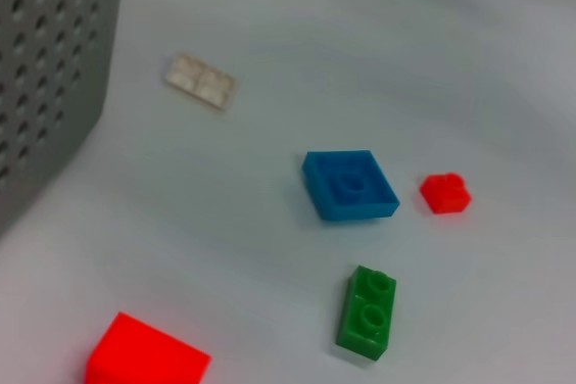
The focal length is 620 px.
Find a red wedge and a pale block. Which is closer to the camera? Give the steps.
Red wedge: pixel (146, 363), depth ≈ 18.1 cm
Pale block: pixel (199, 81), depth ≈ 29.1 cm
Compare the depths: 18.1 < 29.1
Answer: red wedge
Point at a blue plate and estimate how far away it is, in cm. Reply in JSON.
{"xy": [349, 184], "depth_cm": 26.5}
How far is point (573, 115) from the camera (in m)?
0.367
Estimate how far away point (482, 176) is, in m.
0.306
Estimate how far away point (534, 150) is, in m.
0.332
